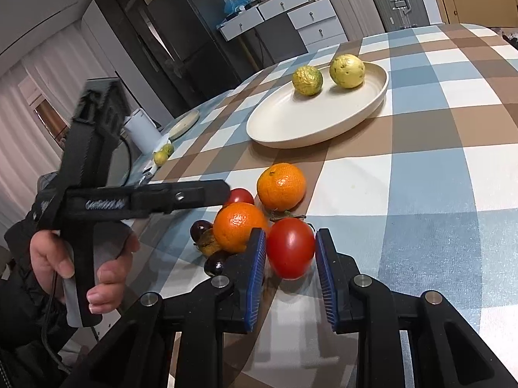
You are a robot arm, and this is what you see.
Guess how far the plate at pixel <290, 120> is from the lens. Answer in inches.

12.7 in.

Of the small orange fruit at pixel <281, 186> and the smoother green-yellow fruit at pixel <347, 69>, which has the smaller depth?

The small orange fruit.

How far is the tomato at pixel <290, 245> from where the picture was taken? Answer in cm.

11.9 cm.

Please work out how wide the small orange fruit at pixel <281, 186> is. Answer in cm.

4.0 cm.

